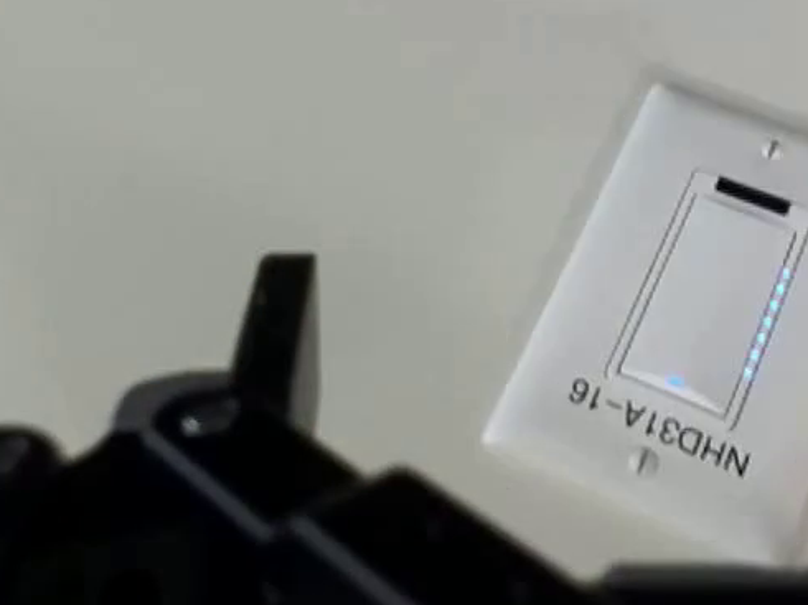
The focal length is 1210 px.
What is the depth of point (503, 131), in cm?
35.4
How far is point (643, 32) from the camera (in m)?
0.367
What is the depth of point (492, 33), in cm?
37.1
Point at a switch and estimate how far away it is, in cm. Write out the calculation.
Pixel: (704, 314)
Opposite edges: (654, 267), (777, 319)
Size in the image = √((777 − 654)² + (319 − 267)²) = 134 px
Real size ≈ 3.4 cm
Distance from the camera = focal length × real size / size in the image = 1210 × 3.4 / 134 = 30.7 cm
